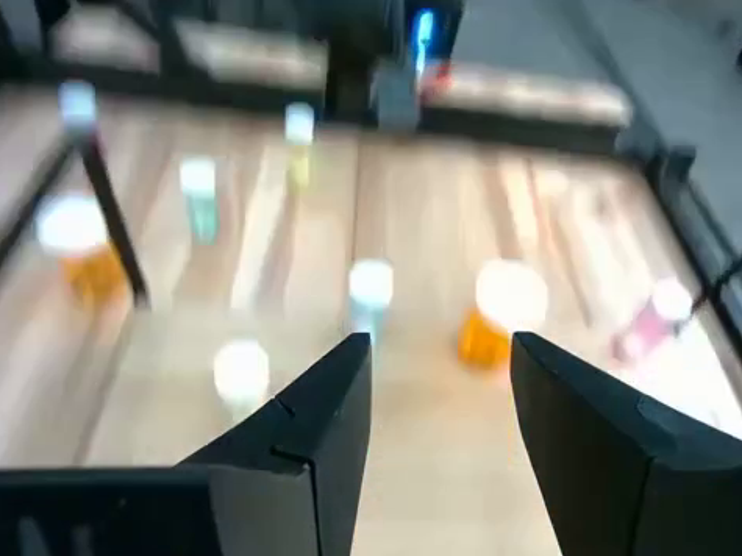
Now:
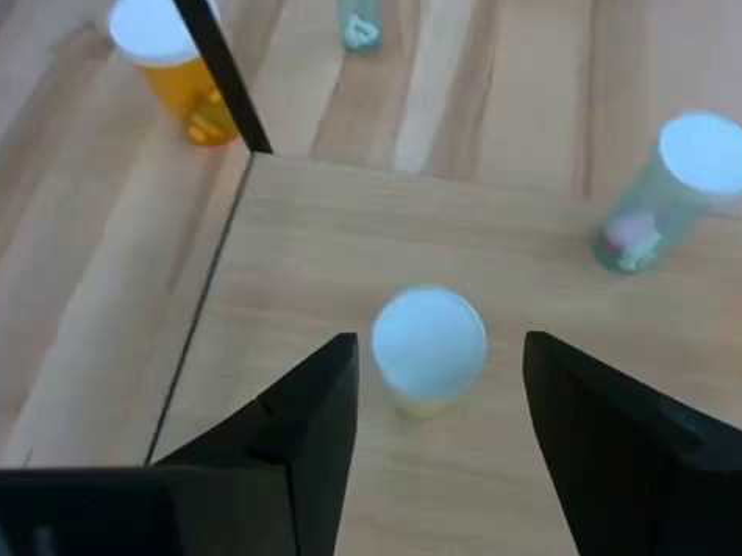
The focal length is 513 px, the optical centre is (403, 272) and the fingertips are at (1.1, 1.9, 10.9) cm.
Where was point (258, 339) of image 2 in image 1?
[145, 412]
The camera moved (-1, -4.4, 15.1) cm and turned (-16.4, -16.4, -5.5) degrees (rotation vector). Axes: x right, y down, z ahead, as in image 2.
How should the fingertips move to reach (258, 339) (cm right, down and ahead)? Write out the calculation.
Match in image 1: (145, 412)
Lens distortion: small
Without the rotation = (145, 412) rotated by (16.4, 16.4, 5.5) degrees = (311, 240)
Disparity in y = 240 − 339 = -99 px
Pixels from centre = 240 − 272 = -32 px
Depth = (focal length × move down − pixels from centre × move ahead) ÷ disparity = (513 × (-4.4) − (-32) × 15.1) ÷ (-99) = (-2257.2 − (-483.2)) ÷ (-99) = -1774 ÷ (-99) = 17.9 cm
Right of the camera = (x − centre x) × depth ÷ focal length = (258 − 403) × 17.9 ÷ 513 = -5.1 cm
Down from the camera = (y − centre y) × depth ÷ focal length = (339 − 272) × 17.9 ÷ 513 = 2.3 cm
From the fingertips = (right, down, depth) − fingertips = (-5.1, 2.3, 17.9) − (1.1, 1.9, 10.9) = (-6.2, 0.4, 7.0) cm
Is that point where the fingertips would close? no
